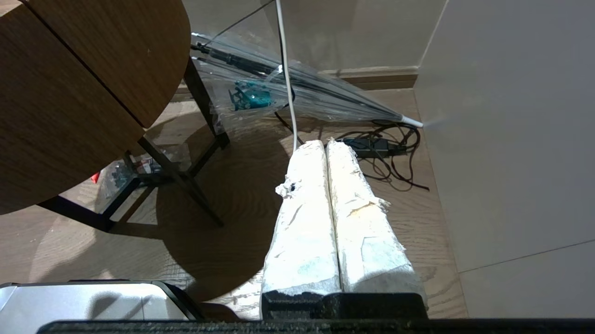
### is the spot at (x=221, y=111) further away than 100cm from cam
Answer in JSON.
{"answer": false}

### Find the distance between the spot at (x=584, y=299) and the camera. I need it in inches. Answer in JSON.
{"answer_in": 13.3}

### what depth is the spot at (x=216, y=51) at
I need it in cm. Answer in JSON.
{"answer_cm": 69.1}

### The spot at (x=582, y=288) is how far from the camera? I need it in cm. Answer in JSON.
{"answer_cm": 33.9}

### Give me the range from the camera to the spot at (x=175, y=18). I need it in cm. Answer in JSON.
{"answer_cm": 33.0}

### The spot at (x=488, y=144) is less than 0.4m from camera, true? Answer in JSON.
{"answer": false}

